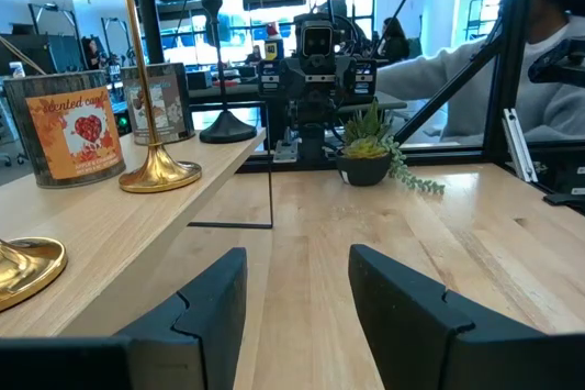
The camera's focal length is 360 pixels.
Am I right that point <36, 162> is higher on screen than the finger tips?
Yes.
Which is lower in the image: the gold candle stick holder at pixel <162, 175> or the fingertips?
The fingertips are lower in the image.
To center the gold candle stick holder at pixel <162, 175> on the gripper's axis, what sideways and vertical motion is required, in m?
You'd move 0.087m to the left and 0.022m down.
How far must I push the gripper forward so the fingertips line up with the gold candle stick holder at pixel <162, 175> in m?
Still 0.165m.
